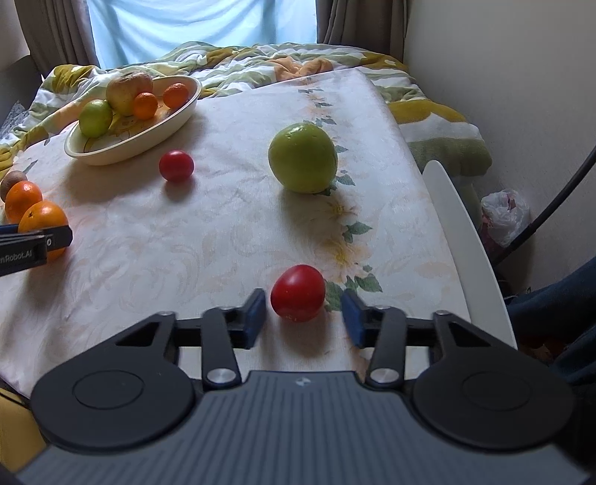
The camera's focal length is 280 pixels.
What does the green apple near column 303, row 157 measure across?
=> 50mm
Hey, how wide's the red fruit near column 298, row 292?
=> 28mm
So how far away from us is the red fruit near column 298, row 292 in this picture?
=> 146mm
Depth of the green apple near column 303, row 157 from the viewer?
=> 191mm
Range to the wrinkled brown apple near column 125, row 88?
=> 274mm
